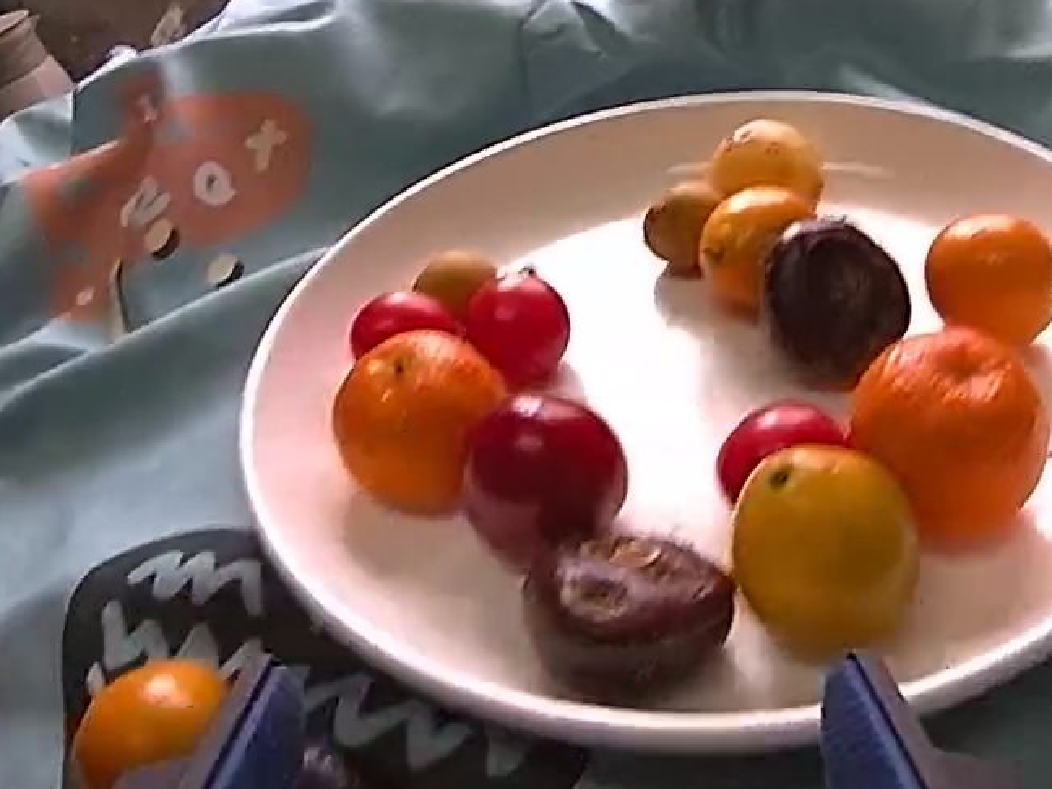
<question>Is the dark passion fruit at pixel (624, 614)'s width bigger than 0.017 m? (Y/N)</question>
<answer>Y</answer>
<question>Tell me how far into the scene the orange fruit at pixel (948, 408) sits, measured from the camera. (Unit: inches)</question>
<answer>7.7 in</answer>
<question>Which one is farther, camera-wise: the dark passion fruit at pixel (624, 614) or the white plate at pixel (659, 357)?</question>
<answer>The white plate</answer>
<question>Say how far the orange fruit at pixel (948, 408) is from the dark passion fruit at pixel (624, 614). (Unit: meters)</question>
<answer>0.079 m</answer>
